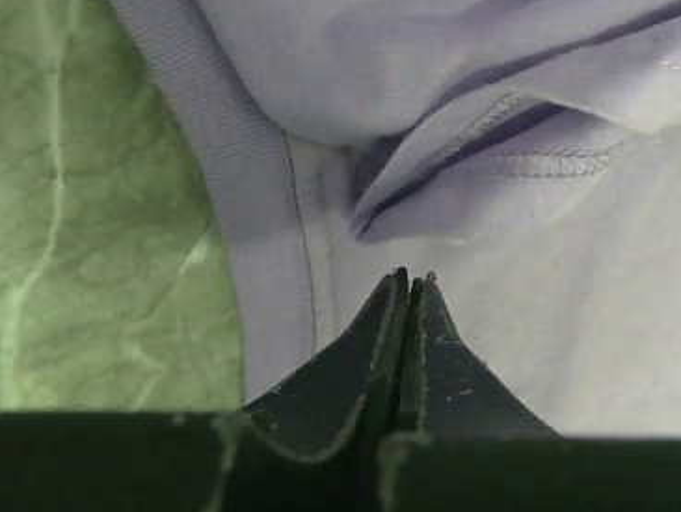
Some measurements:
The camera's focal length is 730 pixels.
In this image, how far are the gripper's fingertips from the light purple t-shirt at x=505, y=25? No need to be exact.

That's about 0.06 m.

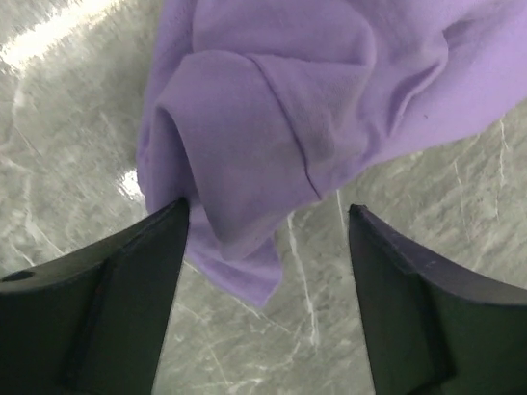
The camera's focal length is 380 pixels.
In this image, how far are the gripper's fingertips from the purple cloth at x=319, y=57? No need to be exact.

That's about 0.06 m.

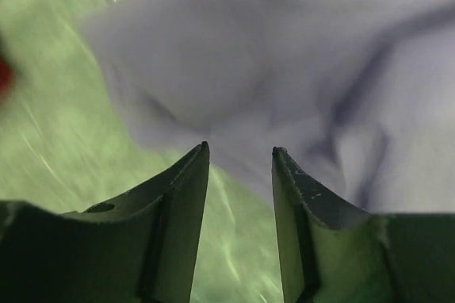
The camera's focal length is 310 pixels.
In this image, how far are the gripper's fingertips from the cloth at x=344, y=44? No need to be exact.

That's about 0.07 m.

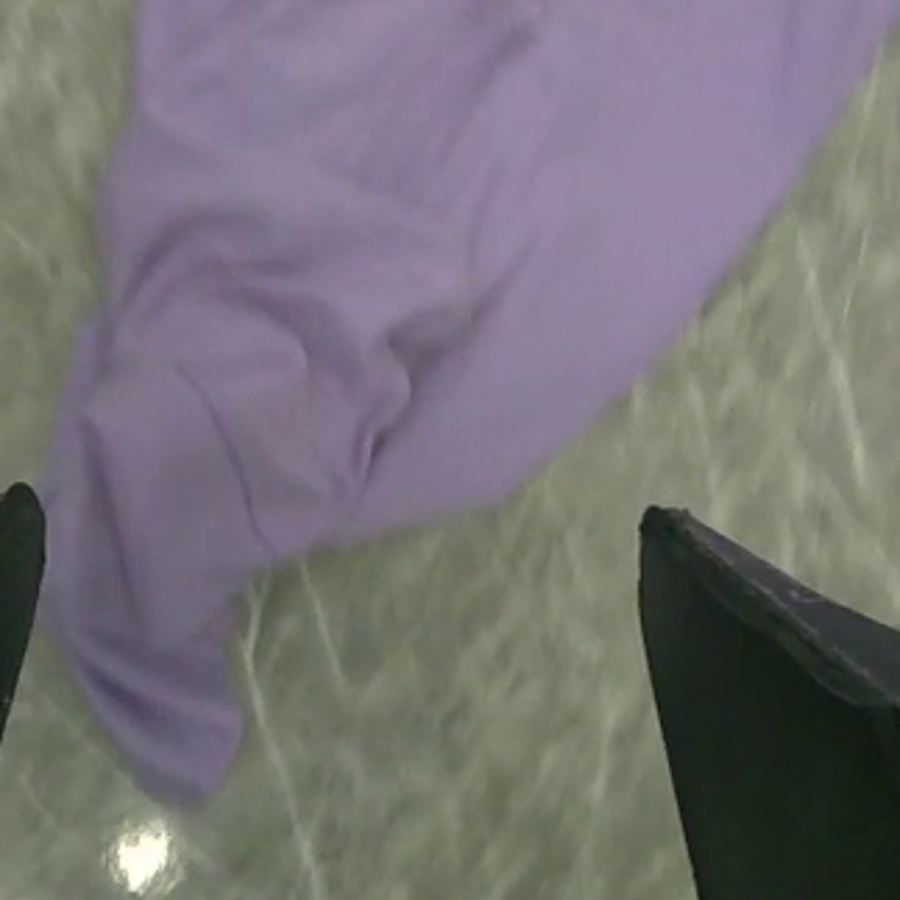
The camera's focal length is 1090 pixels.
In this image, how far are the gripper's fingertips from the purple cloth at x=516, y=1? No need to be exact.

That's about 0.36 m.

